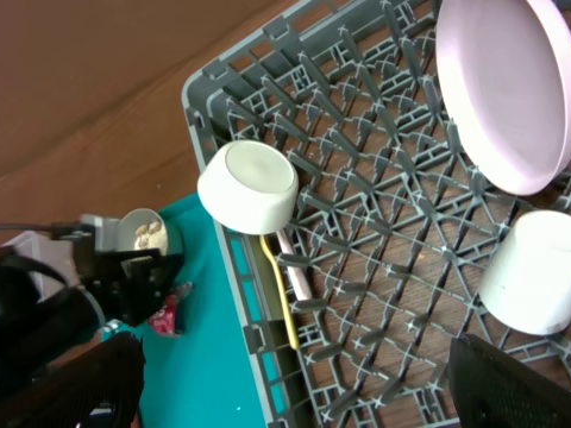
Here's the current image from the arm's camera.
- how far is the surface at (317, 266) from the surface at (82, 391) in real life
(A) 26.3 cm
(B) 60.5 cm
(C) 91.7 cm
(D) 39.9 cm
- (D)
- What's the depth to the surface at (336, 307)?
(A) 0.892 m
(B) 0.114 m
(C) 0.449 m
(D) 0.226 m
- (C)
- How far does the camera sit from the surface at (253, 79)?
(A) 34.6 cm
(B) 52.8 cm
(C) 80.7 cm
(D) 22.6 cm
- (B)
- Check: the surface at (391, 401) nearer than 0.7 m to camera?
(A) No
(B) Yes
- (B)
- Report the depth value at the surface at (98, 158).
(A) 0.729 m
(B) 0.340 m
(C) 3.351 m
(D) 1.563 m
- (A)
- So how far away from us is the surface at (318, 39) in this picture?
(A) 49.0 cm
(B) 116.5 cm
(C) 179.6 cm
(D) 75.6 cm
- (A)
